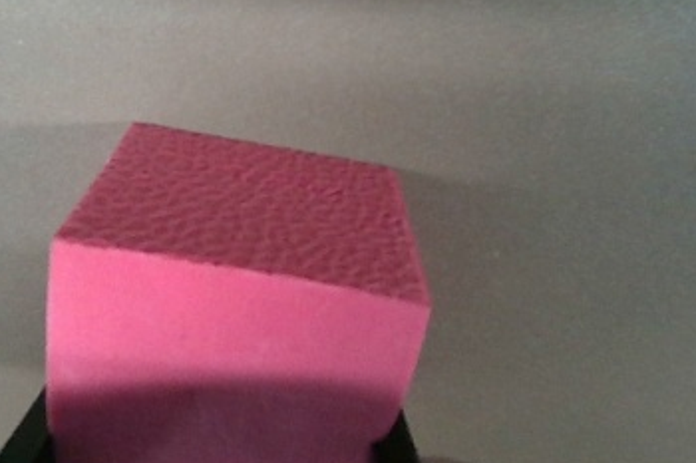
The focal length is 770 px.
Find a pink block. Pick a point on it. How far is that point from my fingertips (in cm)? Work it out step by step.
Where the fingertips would meet: at (220, 438), depth ≈ 16.4 cm
Pink block: at (237, 316), depth ≈ 12.4 cm
Ahead = object depth - fingertip depth = 12.4 - 16.4 = -4.0 cm
Right of the fingertips ≈ 0.5 cm
Down from the fingertips ≈ -3.5 cm
Total distance = √(ahead² + right² + down²) = √((-4.0)² + 0.5² + (-3.5)²) = 5.3 cm
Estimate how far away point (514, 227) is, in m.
0.18
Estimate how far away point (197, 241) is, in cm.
12.7
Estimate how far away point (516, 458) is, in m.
0.20
